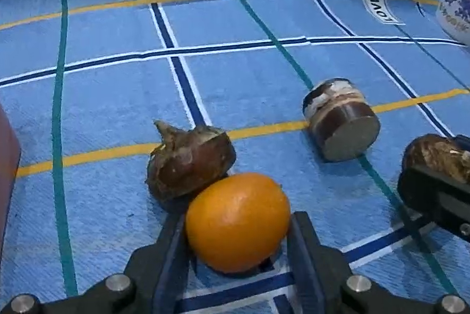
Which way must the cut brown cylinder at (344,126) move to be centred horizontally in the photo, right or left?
left
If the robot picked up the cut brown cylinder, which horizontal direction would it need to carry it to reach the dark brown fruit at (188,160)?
left
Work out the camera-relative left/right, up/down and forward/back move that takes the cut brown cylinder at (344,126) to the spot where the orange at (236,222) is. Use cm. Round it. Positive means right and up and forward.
-5, -3, -4
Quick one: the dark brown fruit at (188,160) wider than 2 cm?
Yep.
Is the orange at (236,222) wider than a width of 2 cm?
Yep.
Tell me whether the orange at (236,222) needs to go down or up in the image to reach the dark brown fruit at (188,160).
up
